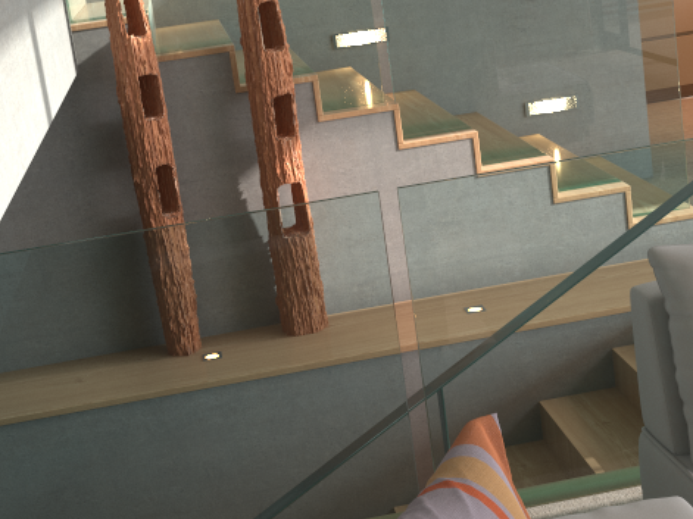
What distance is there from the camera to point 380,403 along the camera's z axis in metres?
3.57

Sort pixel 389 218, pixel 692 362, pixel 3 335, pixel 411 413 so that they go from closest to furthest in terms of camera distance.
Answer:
pixel 692 362 → pixel 3 335 → pixel 411 413 → pixel 389 218

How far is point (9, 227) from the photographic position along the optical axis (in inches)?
210

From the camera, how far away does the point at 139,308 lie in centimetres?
341

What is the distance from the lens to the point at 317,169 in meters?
5.46

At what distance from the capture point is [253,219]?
11.1 ft

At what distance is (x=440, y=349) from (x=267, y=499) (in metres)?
0.63

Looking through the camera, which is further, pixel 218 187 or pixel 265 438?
pixel 218 187

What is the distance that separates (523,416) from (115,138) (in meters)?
2.39

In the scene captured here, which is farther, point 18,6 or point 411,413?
point 411,413

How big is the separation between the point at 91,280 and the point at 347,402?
764mm

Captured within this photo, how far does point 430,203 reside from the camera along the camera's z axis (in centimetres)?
344

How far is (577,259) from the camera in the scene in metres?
3.54

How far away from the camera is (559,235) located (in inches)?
139

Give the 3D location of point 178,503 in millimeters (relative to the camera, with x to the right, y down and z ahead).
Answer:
(-454, 659, 3561)

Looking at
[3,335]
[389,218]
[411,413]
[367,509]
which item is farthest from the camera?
[389,218]

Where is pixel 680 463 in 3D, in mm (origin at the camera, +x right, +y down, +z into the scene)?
(764, 466, 2994)

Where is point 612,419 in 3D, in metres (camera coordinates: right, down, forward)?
(0.75, 0.45, 3.68)

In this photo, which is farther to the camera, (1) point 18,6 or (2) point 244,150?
(2) point 244,150

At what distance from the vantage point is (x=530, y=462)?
3.68 m

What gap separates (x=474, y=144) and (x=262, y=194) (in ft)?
3.07

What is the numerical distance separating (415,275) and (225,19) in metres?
2.22

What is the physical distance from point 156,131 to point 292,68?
1.95ft
